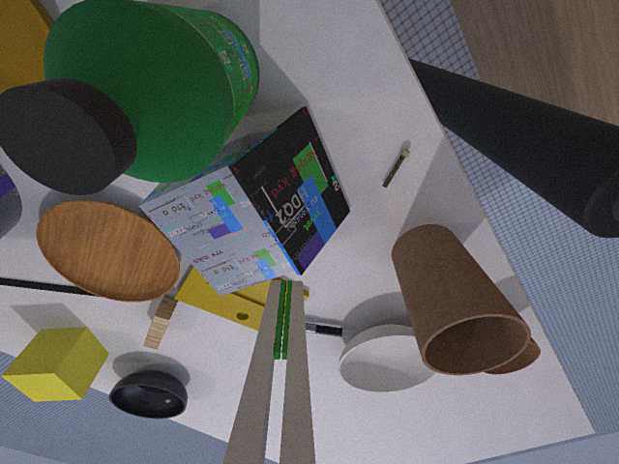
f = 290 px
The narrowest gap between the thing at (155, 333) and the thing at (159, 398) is 0.084 m.
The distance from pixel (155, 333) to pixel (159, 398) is 0.212 m.
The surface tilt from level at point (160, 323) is 1°.
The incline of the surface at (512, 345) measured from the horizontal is 88°.
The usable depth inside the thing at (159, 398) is 0.030 m.
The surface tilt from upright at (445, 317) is 2°.
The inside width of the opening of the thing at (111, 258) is 0.130 m.
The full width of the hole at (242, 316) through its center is 0.015 m.
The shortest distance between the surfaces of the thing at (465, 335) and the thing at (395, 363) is 0.058 m.
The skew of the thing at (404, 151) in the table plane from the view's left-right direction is 68°.
